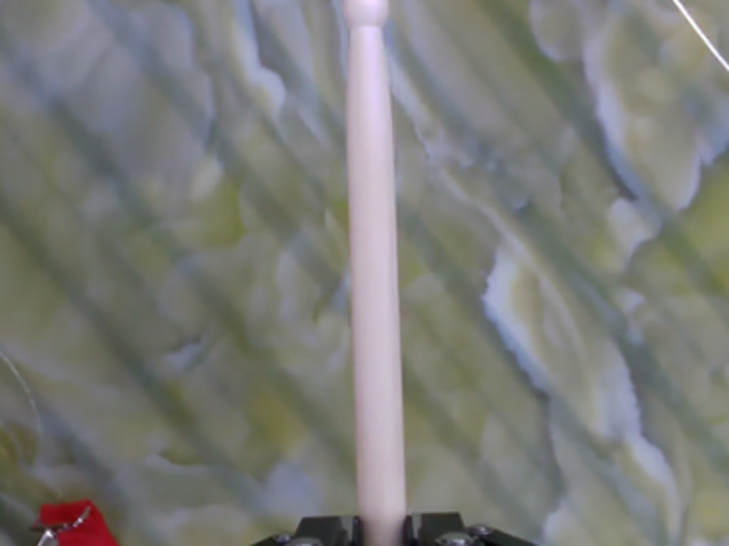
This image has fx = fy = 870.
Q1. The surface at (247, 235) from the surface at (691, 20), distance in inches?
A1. 7.8 inches.

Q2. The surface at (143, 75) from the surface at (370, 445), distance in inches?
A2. 8.9 inches.

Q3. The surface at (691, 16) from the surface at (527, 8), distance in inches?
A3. 2.6 inches.

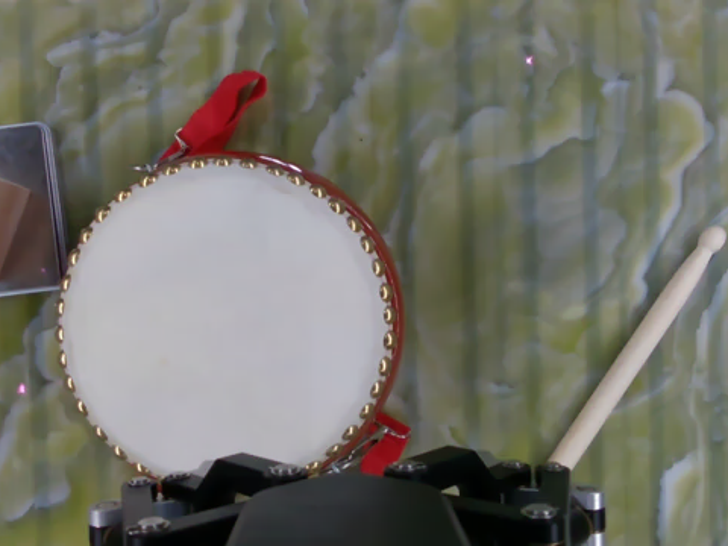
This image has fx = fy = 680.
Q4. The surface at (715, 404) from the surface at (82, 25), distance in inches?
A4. 18.7 inches.

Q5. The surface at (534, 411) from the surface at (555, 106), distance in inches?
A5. 7.8 inches.

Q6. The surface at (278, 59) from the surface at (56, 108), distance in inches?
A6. 5.7 inches.

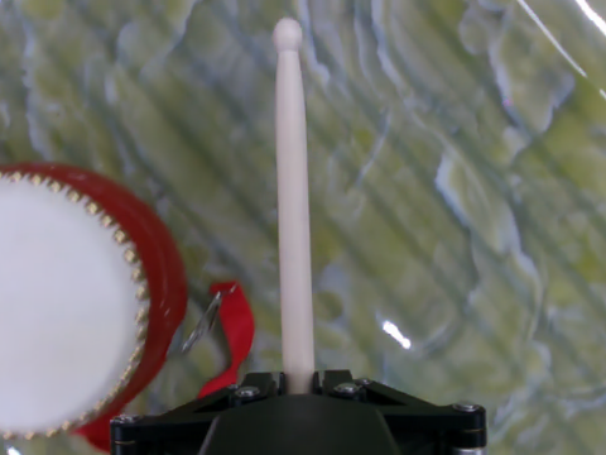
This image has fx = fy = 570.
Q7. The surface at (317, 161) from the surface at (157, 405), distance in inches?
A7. 9.1 inches.

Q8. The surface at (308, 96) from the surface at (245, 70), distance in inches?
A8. 2.1 inches.

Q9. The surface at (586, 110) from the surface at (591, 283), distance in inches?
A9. 5.2 inches.

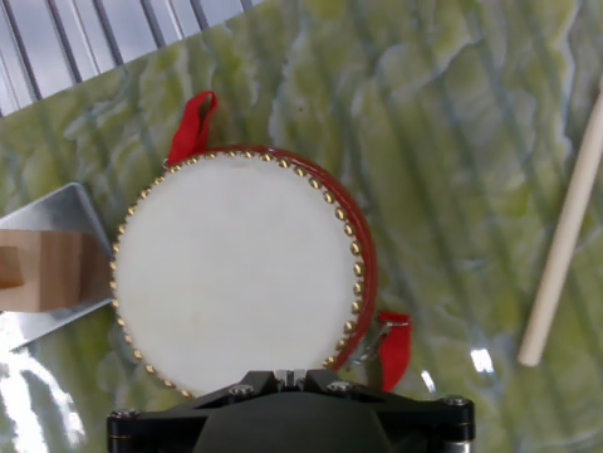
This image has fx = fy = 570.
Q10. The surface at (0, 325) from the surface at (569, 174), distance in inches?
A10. 19.0 inches.

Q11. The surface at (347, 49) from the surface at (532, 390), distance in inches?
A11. 12.0 inches.

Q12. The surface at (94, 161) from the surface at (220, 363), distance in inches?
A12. 9.1 inches.

